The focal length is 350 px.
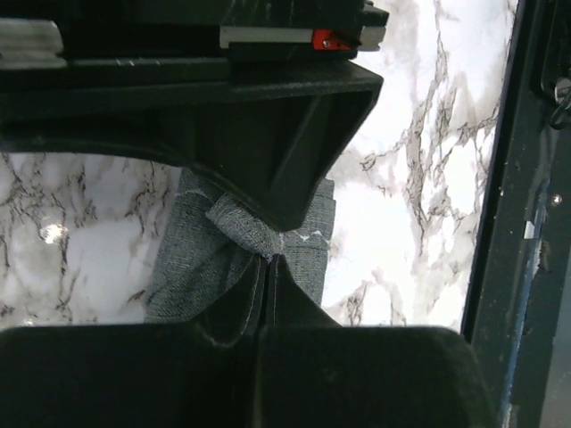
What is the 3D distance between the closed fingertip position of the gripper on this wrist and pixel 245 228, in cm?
2.1

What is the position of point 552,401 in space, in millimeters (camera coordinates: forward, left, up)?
(346, -264, -183)

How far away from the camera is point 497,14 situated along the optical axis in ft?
0.912

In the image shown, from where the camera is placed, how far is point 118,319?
16.0 cm

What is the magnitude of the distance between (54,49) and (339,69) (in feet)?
0.238

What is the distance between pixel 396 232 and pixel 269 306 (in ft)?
0.556

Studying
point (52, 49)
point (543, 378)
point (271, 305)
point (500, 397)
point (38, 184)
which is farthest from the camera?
point (543, 378)

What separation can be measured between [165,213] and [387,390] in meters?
0.153

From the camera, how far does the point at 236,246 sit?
0.172 meters

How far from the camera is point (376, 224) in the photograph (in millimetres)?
230

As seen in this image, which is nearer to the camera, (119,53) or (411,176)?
(119,53)

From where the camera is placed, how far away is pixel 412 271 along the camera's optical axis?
0.248 m

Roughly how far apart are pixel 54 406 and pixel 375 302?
0.222 m

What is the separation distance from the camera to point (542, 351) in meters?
0.332

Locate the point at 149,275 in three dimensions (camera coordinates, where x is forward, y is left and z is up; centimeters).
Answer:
(16.5, 6.6, -2.7)

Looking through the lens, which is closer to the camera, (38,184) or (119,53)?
(119,53)

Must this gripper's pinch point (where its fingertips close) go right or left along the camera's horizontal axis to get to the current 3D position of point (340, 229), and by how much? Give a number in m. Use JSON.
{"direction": "right", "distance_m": 0.039}

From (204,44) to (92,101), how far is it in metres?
0.028

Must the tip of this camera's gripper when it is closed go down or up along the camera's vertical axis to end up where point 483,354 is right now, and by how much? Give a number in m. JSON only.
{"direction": "down", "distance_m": 0.097}

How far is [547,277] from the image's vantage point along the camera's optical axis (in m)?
0.328

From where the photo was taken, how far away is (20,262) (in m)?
0.141

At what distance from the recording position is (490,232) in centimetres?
29.0

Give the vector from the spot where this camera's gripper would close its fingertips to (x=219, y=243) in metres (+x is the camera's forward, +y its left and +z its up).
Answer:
(0.021, 0.027, 0.006)

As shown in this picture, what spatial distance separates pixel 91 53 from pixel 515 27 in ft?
1.133

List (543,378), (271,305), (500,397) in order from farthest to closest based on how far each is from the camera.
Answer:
(543,378) > (500,397) > (271,305)

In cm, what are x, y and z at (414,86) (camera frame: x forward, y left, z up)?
(23.9, -8.7, 9.0)

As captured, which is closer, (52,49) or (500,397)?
(52,49)
